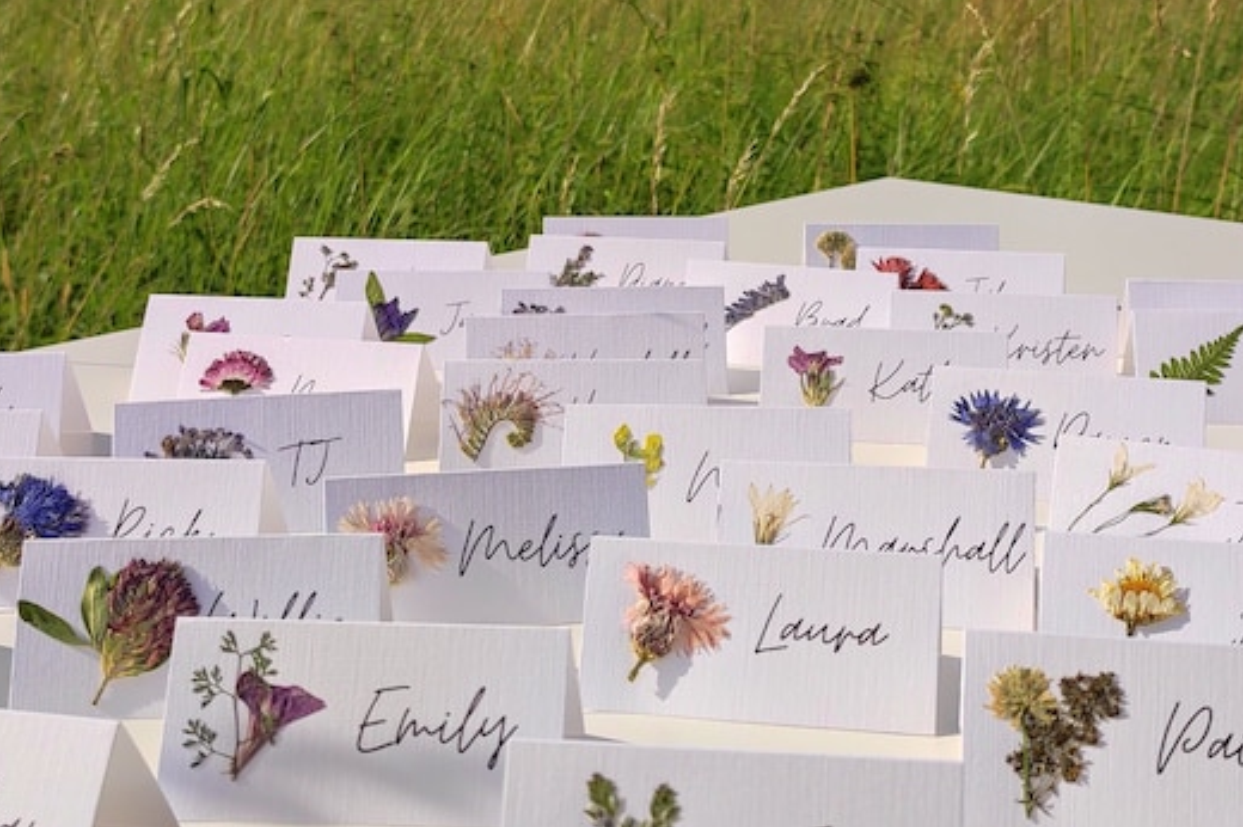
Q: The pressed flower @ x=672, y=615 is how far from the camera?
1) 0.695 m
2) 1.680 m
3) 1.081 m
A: 1) 0.695 m
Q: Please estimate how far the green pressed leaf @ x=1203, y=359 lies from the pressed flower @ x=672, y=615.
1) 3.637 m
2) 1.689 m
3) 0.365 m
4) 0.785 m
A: 3) 0.365 m
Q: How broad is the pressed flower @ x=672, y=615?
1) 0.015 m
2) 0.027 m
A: 2) 0.027 m
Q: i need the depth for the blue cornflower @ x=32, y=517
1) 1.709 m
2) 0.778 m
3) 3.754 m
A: 2) 0.778 m
